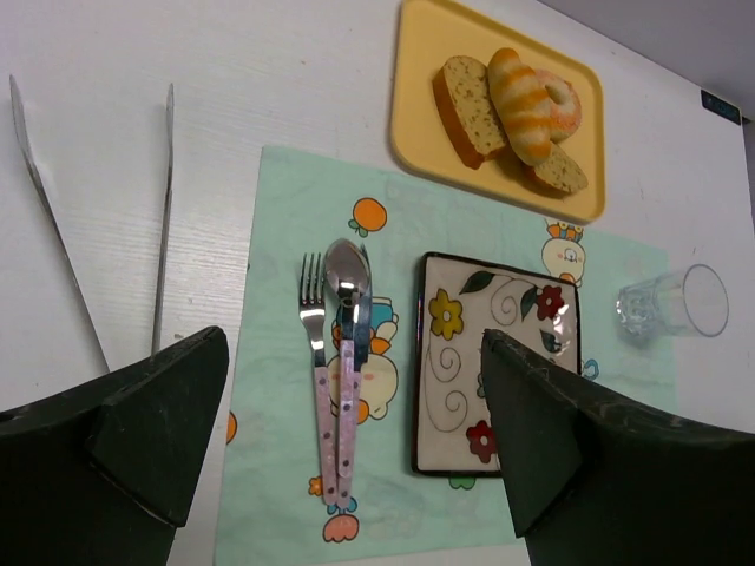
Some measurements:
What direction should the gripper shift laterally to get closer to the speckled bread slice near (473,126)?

right

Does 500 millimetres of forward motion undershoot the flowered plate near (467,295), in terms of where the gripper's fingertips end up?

no

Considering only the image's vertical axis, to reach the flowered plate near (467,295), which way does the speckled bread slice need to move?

down

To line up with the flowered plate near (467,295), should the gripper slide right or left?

right

